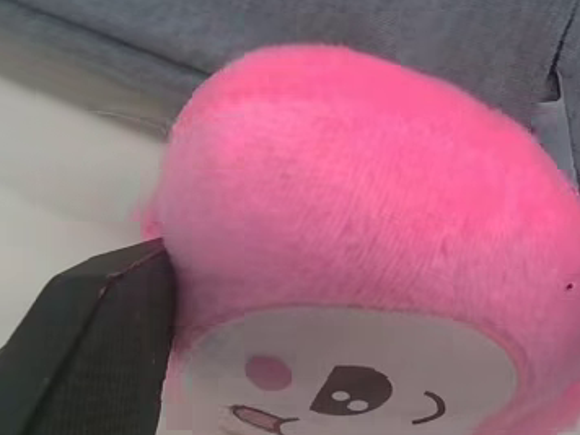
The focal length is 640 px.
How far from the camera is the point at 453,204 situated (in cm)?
7.8

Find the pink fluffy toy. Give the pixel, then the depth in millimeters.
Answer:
[375,253], 78 millimeters

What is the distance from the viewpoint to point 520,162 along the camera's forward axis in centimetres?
8.4

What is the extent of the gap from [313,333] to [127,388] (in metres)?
0.025

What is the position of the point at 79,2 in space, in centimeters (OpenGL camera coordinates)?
(-5.1, 5.2, -15.7)

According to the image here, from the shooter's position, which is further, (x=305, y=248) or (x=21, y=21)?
(x=21, y=21)

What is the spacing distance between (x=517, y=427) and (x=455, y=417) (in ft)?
0.038

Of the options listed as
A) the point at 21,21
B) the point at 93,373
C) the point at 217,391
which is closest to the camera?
the point at 93,373

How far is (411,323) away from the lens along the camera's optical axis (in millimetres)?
84

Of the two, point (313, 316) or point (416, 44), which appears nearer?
point (313, 316)

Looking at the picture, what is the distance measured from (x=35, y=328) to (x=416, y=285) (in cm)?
4.4

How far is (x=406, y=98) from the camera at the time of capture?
0.084 meters

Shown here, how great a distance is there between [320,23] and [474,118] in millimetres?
63

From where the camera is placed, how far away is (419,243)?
0.078 metres

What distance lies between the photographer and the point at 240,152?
79mm

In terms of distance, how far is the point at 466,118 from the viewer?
85 millimetres

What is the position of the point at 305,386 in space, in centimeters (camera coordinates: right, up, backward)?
(0.3, -2.6, -10.1)

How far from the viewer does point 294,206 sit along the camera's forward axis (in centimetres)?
7.7
